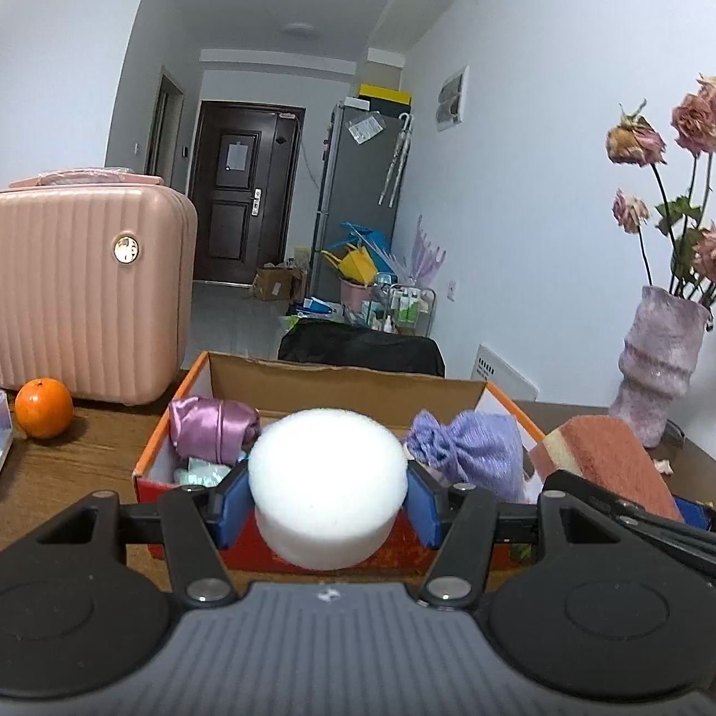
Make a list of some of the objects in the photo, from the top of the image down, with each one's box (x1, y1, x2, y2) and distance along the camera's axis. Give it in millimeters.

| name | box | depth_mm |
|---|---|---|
| gray refrigerator | [310, 103, 401, 302] | 2688 |
| dried pink rose | [606, 115, 665, 166] | 272 |
| dried pink rose | [612, 189, 649, 234] | 459 |
| brown cardboard box | [252, 267, 293, 301] | 4108 |
| brown cardboard box | [289, 267, 307, 304] | 4151 |
| pink ceramic vase | [609, 286, 710, 447] | 458 |
| brown cardboard box | [132, 352, 544, 575] | 443 |
| orange fruit | [14, 378, 73, 439] | 316 |
| brown sponge | [529, 415, 684, 522] | 154 |

